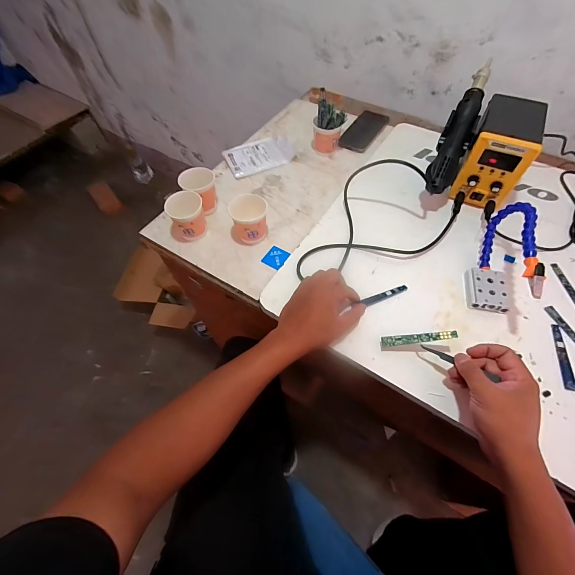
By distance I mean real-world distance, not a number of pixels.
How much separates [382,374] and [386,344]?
0.044 metres

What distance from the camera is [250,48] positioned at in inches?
37.80

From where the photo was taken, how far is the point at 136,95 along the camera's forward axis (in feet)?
4.676

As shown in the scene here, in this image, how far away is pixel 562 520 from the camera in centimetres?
28.6

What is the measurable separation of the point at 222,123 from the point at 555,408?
1325 mm

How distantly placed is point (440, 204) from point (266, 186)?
0.369 meters

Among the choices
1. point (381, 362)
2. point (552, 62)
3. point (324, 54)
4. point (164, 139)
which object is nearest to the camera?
point (381, 362)

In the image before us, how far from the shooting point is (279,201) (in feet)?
2.125

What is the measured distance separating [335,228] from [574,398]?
0.431 m

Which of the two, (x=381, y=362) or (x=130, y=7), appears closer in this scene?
(x=381, y=362)

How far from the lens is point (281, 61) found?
928 mm

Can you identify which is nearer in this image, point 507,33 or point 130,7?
point 507,33

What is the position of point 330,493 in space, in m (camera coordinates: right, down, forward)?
(0.139, 0.663, 0.966)

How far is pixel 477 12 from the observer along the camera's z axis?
2.032 feet

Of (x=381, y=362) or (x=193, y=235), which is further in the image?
(x=193, y=235)

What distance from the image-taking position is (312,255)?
1.776ft

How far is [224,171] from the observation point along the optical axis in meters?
0.695

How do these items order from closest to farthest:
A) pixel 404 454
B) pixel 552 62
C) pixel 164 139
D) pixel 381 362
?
pixel 381 362, pixel 552 62, pixel 404 454, pixel 164 139

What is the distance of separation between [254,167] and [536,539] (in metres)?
0.734

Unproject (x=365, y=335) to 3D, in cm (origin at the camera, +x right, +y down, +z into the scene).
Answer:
(12.0, 7.4, 46.6)

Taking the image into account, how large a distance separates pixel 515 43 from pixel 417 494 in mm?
1181

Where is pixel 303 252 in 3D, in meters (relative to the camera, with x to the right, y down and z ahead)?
(0.029, -0.063, 0.546)

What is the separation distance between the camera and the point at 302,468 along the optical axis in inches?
38.78
